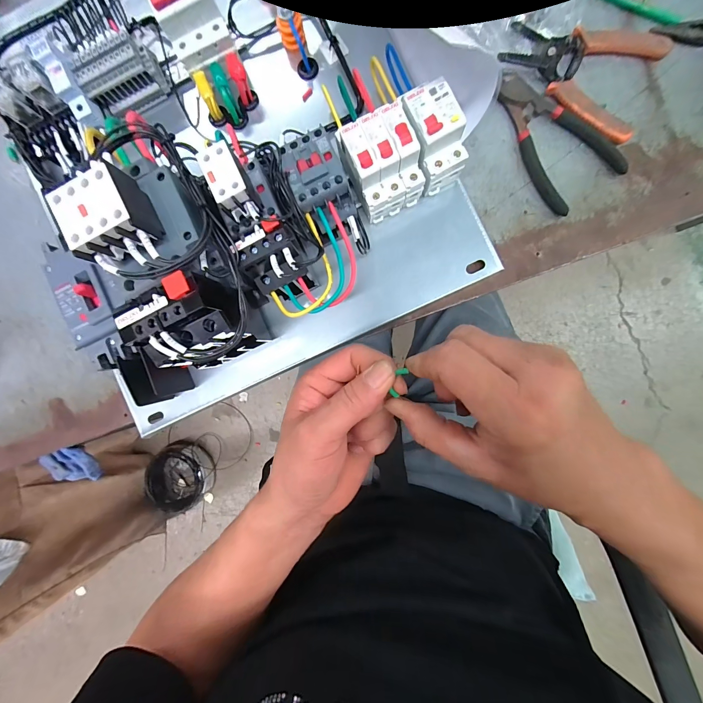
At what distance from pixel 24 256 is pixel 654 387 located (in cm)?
134.3

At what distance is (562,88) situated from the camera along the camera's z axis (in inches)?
12.57

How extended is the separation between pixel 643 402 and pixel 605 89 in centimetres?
89.2

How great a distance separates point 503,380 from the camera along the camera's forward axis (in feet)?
0.528

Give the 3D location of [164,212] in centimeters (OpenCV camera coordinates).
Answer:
(-13.7, -10.2, 23.7)

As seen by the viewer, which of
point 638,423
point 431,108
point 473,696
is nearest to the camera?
point 473,696

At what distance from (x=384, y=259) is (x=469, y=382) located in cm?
20.7

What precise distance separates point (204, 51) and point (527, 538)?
60.2 centimetres

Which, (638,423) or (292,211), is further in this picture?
(638,423)

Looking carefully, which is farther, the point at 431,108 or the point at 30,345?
the point at 30,345

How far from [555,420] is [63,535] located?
3.466 ft

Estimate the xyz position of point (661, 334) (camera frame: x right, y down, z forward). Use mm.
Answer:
(844, -47, 881)

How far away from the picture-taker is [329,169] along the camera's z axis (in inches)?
10.17

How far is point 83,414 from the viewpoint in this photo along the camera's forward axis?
1.245ft

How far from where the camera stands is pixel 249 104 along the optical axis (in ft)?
1.132

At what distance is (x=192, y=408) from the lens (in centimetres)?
35.1

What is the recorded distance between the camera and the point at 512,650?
0.220 meters

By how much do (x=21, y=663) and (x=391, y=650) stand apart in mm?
1593

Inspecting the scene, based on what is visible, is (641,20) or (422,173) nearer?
(422,173)

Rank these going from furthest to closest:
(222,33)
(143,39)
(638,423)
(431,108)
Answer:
1. (638,423)
2. (143,39)
3. (222,33)
4. (431,108)

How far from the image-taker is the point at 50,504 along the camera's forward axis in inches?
28.88

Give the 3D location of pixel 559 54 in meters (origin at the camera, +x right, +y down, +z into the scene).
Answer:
(0.206, -0.294, 0.321)

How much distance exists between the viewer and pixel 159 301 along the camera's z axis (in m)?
0.222
